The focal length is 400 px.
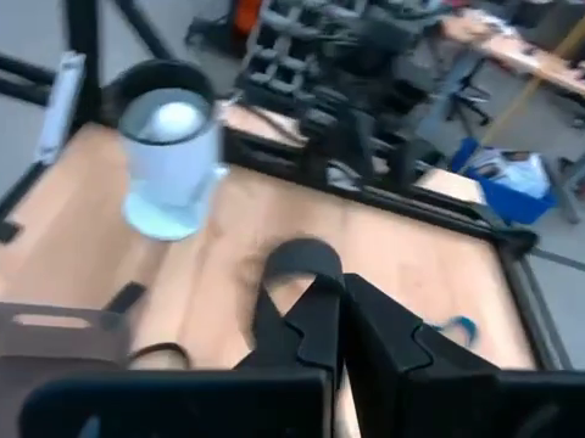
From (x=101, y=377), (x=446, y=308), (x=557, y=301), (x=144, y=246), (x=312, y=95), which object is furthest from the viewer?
(x=557, y=301)

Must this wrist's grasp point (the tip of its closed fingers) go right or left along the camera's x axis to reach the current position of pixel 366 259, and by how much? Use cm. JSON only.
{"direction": "right", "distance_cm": 9.9}

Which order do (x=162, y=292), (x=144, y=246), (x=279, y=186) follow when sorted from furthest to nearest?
(x=279, y=186), (x=144, y=246), (x=162, y=292)

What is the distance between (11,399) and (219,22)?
8.285 ft

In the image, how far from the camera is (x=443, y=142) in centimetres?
264.5

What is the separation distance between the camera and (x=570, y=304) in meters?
2.05

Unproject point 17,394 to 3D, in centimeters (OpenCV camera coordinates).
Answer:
(-24.2, 15.5, 34.8)

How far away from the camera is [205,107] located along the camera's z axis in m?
0.41

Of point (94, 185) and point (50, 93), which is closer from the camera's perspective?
point (94, 185)

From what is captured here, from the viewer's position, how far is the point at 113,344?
368mm

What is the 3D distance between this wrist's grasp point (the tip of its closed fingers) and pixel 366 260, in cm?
49.6

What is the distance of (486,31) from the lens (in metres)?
2.14

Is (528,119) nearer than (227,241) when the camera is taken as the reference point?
No

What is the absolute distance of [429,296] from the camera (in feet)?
1.91

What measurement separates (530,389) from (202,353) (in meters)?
0.43

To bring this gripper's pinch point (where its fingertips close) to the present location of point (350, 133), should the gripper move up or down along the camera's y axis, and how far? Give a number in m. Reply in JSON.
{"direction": "up", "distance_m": 0.108}

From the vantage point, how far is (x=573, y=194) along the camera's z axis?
9.173 feet

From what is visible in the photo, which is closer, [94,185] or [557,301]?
[94,185]

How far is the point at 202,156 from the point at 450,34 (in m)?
1.98

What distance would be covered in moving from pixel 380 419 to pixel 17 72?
74.4 cm

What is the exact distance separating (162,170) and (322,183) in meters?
0.31

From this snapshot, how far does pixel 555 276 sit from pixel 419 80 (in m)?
2.24

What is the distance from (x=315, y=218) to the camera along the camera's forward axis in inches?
24.39

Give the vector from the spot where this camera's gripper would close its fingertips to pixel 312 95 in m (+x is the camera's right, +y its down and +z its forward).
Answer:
(0.009, -0.149, 0.308)

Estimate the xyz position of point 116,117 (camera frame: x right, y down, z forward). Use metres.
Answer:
(-0.171, -0.099, 0.386)

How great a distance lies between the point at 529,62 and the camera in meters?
2.02

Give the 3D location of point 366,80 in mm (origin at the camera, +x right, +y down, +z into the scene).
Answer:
(86, -161, 460)
